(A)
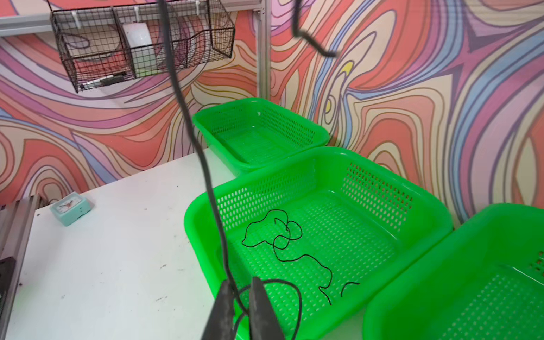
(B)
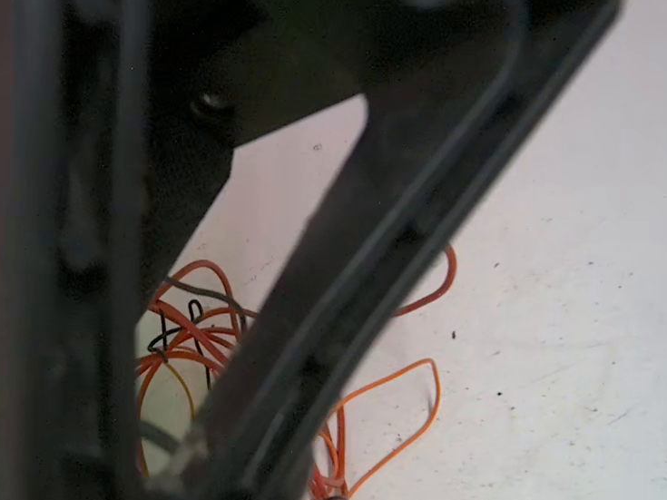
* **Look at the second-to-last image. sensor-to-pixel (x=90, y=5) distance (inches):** 17.9
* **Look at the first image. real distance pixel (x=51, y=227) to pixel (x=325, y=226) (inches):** 23.4
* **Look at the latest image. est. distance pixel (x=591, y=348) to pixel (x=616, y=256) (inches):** 1.8
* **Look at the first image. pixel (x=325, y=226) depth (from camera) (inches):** 19.4
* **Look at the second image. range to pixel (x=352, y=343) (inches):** 2.5
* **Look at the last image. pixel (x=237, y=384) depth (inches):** 2.4
